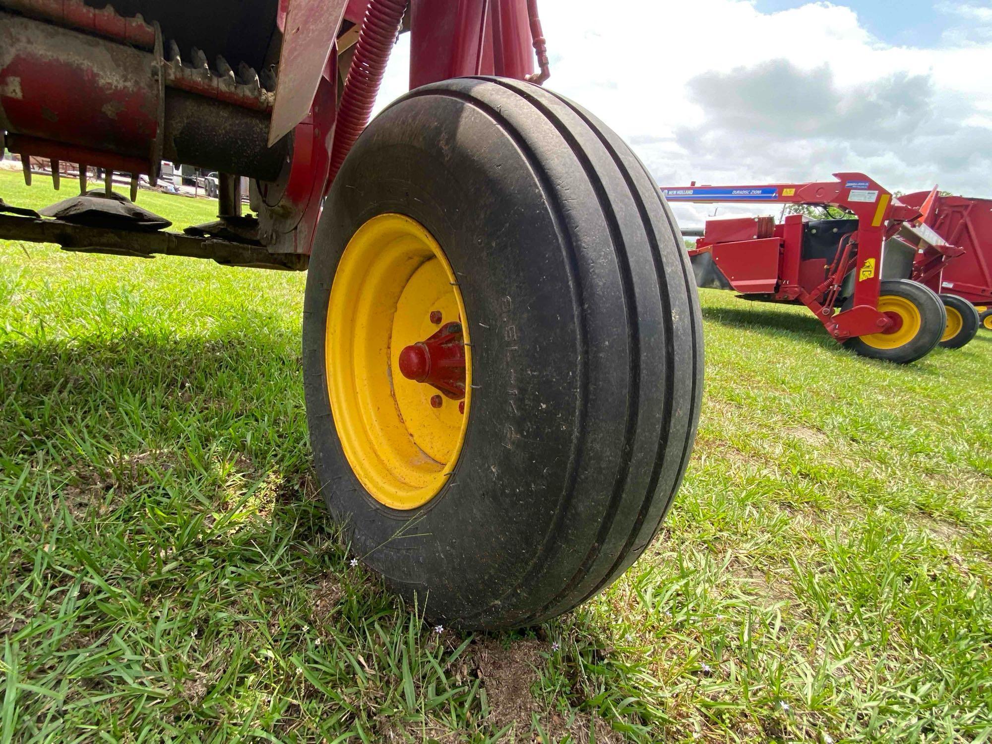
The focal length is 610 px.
Input: Please tell me the depth of the large agricultural tire seen at (529, 352) as seen from the camera.
Output: Approximately 69.9 centimeters
Input: Compared with pixel (105, 30), is pixel (656, 273) closer to the camera? (yes/no)
Output: Yes
Input: What is the depth value of the red hub cap seen at (437, 361)?
Output: Approximately 95.4 centimeters
Input: Say how far the large agricultural tire seen at (529, 352) is from pixel (858, 610).
Output: Approximately 79.3 centimeters
Input: What is the depth value of pixel (858, 610)?
Output: Approximately 103.9 centimeters
Input: Has pixel (223, 553) got more than 200 centimeters of space between it and the camera? (yes/no)
Output: No
Input: need distance the red hub cap seen at (437, 361) to pixel (105, 30)
Output: Approximately 75.2 centimeters
